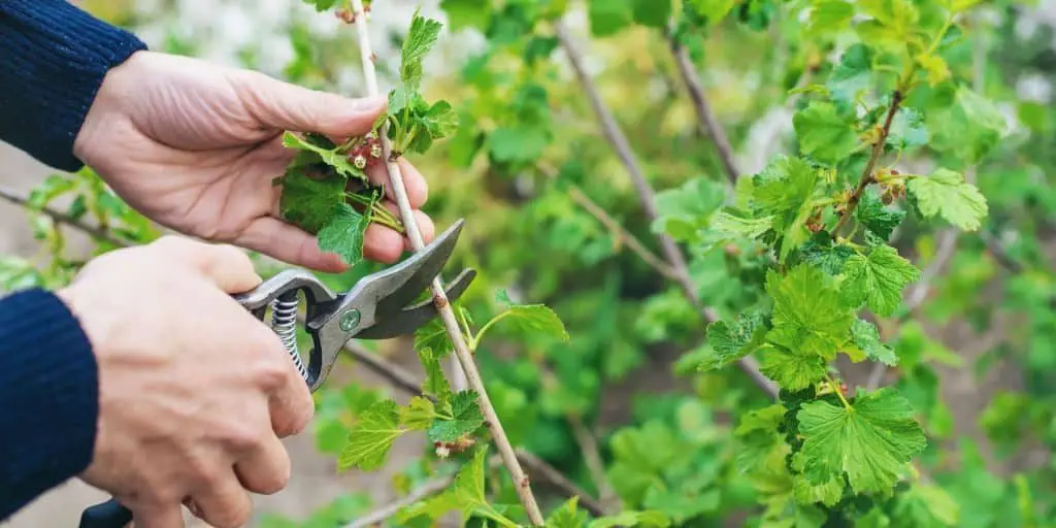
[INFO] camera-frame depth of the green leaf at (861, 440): 59 cm
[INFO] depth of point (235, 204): 75 cm
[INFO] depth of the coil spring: 63 cm
